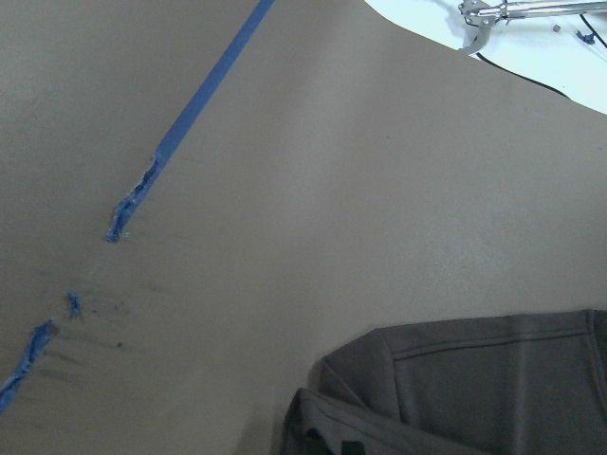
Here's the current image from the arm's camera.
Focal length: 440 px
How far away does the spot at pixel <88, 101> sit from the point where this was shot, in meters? 0.265
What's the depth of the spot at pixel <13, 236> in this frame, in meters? 0.219
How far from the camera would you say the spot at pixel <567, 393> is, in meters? 0.242
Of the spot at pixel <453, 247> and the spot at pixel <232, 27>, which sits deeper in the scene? spot at pixel <232, 27>
